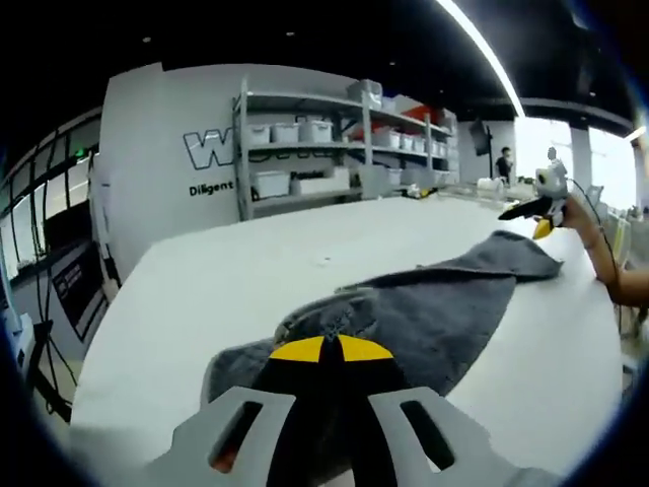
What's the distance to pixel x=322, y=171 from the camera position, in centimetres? Approximately 293.3 centimetres
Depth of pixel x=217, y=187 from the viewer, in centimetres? Approximately 221.2 centimetres
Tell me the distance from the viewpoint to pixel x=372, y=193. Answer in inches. Approximately 90.2 inches
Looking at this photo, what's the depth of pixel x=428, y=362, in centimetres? Approximately 16.4 centimetres
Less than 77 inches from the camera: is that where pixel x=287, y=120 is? No
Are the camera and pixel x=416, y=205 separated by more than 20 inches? Yes
